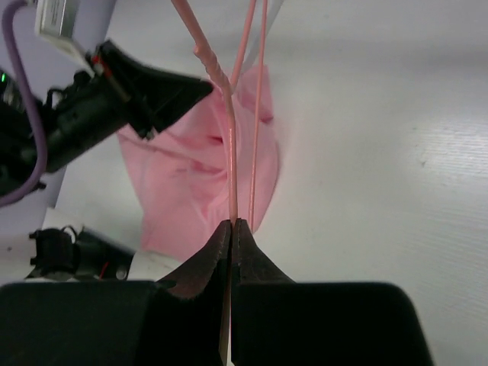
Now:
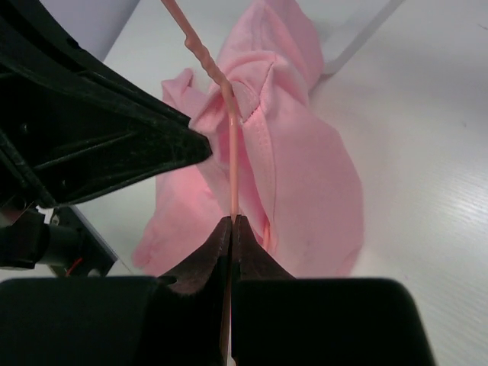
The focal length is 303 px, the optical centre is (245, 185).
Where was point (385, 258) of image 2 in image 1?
[305, 174]
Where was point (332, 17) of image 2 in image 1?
[235, 31]
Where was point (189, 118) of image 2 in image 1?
moved
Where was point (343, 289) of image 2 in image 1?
on the gripper
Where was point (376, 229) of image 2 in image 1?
[295, 158]
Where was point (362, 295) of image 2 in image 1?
on the gripper
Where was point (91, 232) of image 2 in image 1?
[107, 240]
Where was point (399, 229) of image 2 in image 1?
[308, 153]
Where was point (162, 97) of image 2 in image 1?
hidden
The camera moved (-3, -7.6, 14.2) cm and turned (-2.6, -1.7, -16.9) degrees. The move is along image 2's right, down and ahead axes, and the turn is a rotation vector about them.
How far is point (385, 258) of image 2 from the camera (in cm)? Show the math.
Same point in image 1: (305, 174)
Lens distortion: small
With the camera's turn undone = (305, 174) rotated by (2.6, 1.7, 16.9) degrees = (317, 180)
Disparity in y = 180 - 258 = -78 px
Pixels from centre = 180 - 185 = -5 px
Depth = (focal length * move down - pixels from centre * move ahead) / disparity = (303 * (-7.6) - (-5) * 14.2) / (-78) = (-2302.8 - (-71)) / (-78) = -2231.8 / (-78) = 28.6 cm
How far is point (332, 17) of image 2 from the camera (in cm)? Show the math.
Same point in image 1: (235, 31)
Lens distortion: small
With the camera's turn undone = (235, 31) rotated by (2.6, 1.7, 16.9) degrees = (292, 18)
Disparity in x = 292 - 332 = -40 px
Pixels from centre = 292 - 245 = 47 px
Depth = (focal length * move right - pixels from centre * move ahead) / disparity = (303 * (-3) - 47 * 14.2) / (-40) = (-909 - 667.4) / (-40) = -1576.4 / (-40) = 39.4 cm
